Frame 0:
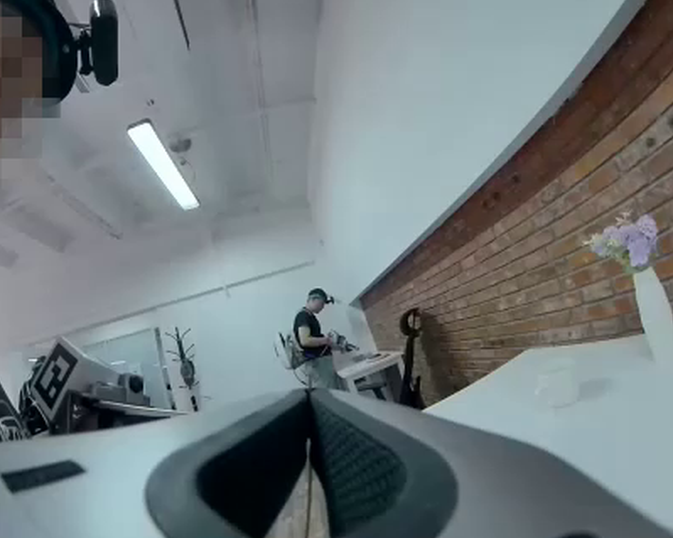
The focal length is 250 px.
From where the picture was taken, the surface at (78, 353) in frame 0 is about 0.15 m away.
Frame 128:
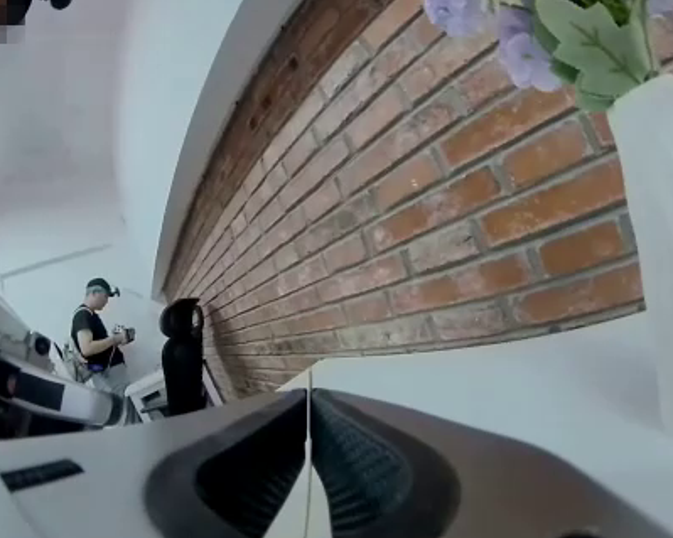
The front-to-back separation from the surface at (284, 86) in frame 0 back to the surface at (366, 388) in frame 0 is 0.44 m.
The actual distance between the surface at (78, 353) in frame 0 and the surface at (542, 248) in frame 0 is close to 1.19 m.
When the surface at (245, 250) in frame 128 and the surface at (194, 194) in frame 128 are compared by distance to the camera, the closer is the surface at (245, 250) in frame 128.
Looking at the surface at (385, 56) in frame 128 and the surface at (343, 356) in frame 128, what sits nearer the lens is the surface at (385, 56) in frame 128.
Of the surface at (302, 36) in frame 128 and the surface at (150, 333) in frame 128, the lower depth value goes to the surface at (302, 36) in frame 128.
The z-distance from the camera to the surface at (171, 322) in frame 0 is 3.01 m.
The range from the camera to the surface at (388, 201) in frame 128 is 0.41 m.
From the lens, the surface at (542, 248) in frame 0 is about 0.82 m away.
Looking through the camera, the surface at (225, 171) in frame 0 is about 2.75 m away.
